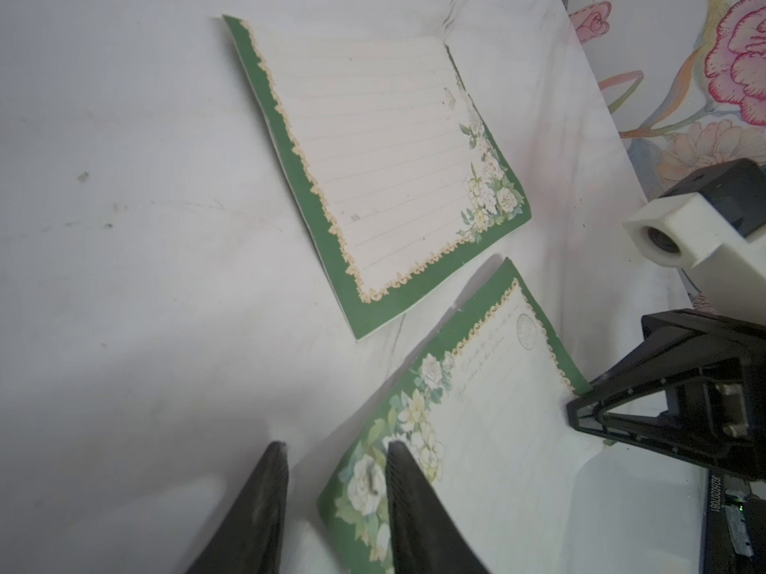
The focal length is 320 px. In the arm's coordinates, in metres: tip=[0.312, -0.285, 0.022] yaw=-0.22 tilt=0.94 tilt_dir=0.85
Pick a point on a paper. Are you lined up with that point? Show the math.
Paper: at (408, 192)
Spot straight below the gripper: (316, 454)
Gap right in the picture ≈ 0.048 m
Gap up in the picture ≈ 0.107 m
Picture right, in the arm's axes = (cos(yaw), sin(yaw)) = (cos(-0.22), sin(-0.22)) = (0.976, -0.218)
Picture up, in the arm's axes = (-sin(yaw), cos(yaw)) = (0.218, 0.976)
Move = gap right × picture right + gap up × picture up = 0.048 × (0.976, -0.218) + 0.107 × (0.218, 0.976) = (0.070, 0.094) m
New position = tip + move = (0.312, -0.285) + (0.070, 0.094) = (0.382, -0.191) m
Distance to move = √(0.070² + 0.094²) = 0.117 m
Lined up (within 0.02 m)? 0.117 ≥ 0.02, so no
